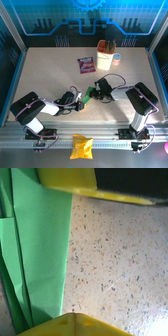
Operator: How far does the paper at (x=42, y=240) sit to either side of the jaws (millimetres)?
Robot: Left by 18 mm.
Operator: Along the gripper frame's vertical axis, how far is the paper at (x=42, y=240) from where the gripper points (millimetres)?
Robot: Up by 38 mm.
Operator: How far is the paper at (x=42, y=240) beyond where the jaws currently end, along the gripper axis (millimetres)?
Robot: 22 mm.
